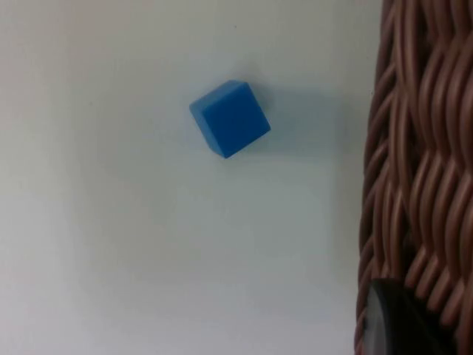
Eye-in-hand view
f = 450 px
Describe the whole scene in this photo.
A small blue cube sits on a plain, pale surface. Along the right side is a brown woven object that looks like wicker, and a dark, blurry shape shows at the bottom right. The rest of the surface looks empty.
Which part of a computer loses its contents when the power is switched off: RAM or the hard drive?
RAM
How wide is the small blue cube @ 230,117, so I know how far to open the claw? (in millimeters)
Roughly 37 millimeters
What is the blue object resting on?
The blue cube is resting on a plain, pale surface.
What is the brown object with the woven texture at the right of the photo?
Something wicker, likely a basket
